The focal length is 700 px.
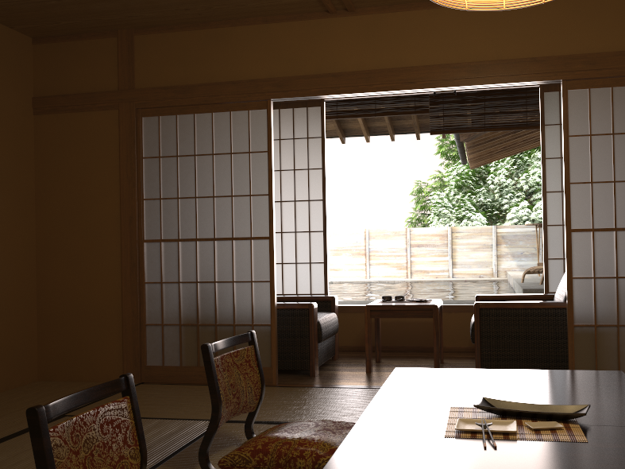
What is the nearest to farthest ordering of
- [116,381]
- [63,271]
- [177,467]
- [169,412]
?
[116,381]
[177,467]
[169,412]
[63,271]

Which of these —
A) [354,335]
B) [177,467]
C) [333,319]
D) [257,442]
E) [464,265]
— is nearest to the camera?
[257,442]

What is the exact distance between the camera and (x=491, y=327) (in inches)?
187

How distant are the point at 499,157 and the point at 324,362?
6388 mm

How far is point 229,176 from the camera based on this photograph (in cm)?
944

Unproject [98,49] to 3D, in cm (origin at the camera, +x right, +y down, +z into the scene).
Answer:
(-153, -132, 511)

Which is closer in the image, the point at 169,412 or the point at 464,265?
the point at 169,412

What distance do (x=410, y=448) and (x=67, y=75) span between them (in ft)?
13.8

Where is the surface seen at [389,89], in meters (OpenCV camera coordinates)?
(0.50, -0.95, 4.60)

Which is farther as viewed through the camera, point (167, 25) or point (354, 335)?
point (354, 335)

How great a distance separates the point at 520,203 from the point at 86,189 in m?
12.3

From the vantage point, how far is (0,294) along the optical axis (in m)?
4.82

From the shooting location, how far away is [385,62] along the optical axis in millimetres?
4610

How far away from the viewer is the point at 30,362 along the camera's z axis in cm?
511

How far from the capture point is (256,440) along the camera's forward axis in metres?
2.82

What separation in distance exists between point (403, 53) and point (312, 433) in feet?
8.85

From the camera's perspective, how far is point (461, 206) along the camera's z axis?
16.1 meters

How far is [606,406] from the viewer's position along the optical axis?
93.3 inches

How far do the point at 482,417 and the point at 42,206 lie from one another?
12.9 feet

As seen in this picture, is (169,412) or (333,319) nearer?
(169,412)

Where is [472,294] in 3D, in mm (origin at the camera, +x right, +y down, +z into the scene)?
(1910, 717, 8357)

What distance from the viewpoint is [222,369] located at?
2.94 meters

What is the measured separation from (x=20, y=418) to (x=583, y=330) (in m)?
5.18
